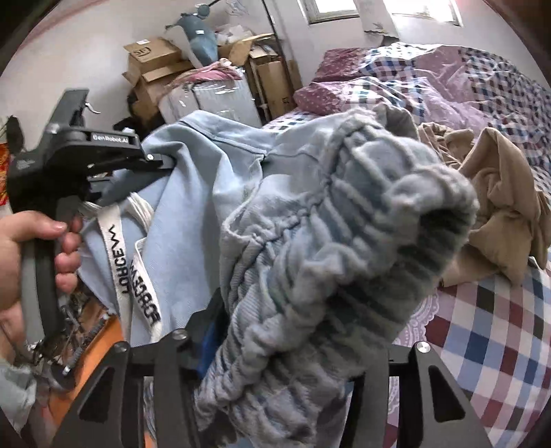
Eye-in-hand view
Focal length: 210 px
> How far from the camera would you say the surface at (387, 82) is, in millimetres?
463 mm
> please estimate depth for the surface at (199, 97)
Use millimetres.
737 mm
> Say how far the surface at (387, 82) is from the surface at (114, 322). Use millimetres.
1586 mm
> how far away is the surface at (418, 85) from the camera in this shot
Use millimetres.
399 mm
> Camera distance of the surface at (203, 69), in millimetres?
726 mm
